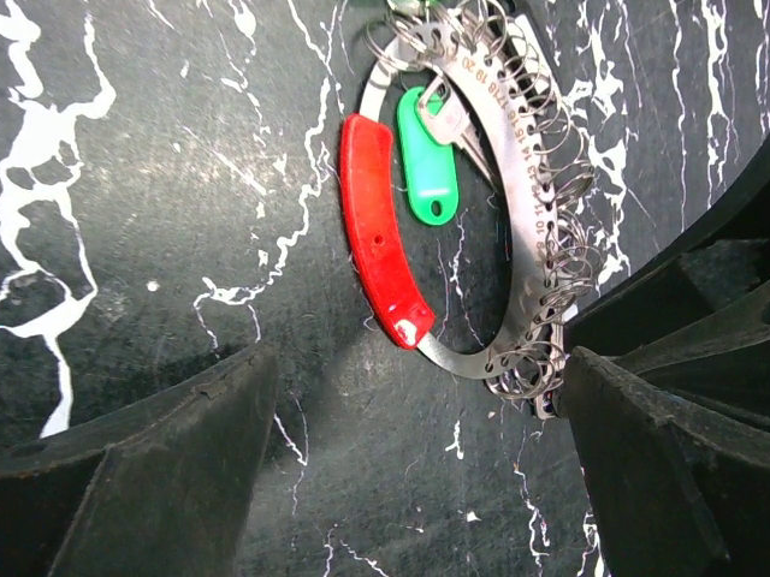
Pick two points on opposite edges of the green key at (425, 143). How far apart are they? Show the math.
True span ≈ 4.9 cm
Endpoints: (417, 87), (438, 224)
Apparent span = sqrt((438 - 417)^2 + (224 - 87)^2) = 139 px
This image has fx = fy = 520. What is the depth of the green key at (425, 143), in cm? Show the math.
Distance from the camera = focal length * true span / apparent span = 520 * 4.9 / 139 = 18.3 cm
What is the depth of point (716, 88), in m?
0.293
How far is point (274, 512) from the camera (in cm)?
16.8
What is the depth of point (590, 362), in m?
0.127
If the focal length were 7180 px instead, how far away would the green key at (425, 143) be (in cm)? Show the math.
Distance from the camera = focal length * true span / apparent span = 7180 * 4.9 / 139 = 253.1 cm
